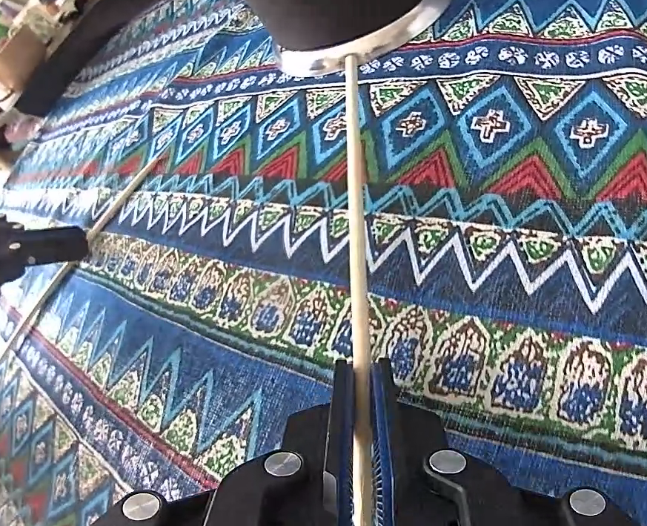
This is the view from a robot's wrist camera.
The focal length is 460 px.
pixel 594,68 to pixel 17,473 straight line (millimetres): 361
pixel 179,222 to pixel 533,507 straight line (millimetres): 205
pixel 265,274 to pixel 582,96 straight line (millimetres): 140
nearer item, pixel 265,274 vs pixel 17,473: pixel 265,274
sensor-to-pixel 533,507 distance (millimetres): 67
